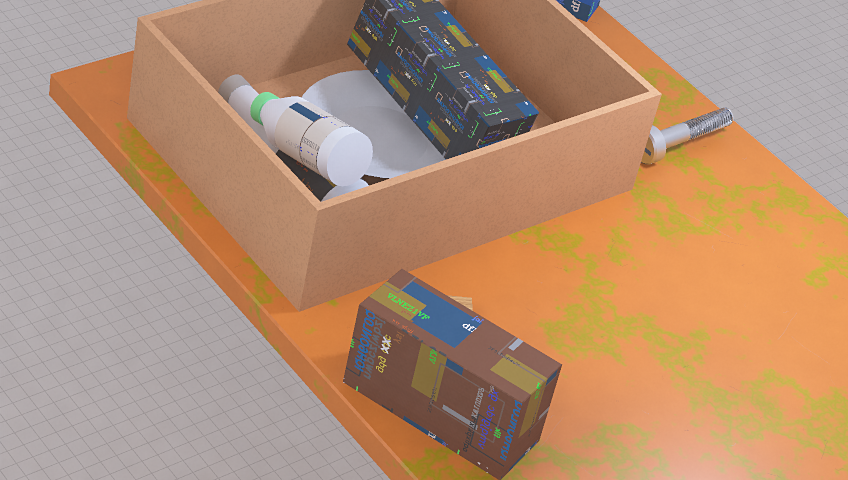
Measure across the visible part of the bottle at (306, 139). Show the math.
Physical span ≈ 5.0 cm
Endpoints: (295, 159), (324, 111)
Span in the image = √((324 − 295)² + (159 − 111)²) = 56 px
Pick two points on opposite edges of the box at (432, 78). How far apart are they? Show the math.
Physical span ≈ 9.6 cm
Endpoints: (401, 107), (475, 41)
Span in the image = √((475 − 401)² + (107 − 41)²) = 99 px
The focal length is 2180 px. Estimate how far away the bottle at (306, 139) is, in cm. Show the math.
Distance from the camera = focal length × physical span ÷ span in the image = 2180 × 5.0 ÷ 56 = 194.6 cm
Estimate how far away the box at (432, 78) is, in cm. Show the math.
Distance from the camera = focal length × physical span ÷ span in the image = 2180 × 9.6 ÷ 99 = 211.4 cm
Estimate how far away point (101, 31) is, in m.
3.491
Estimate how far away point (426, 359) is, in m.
1.808
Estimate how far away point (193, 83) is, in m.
1.976
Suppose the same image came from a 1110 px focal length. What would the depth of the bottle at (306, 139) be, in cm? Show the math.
Distance from the camera = focal length × physical span ÷ span in the image = 1110 × 5.0 ÷ 56 = 99.1 cm
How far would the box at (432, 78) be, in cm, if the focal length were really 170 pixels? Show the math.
Distance from the camera = focal length × physical span ÷ span in the image = 170 × 9.6 ÷ 99 = 16.5 cm
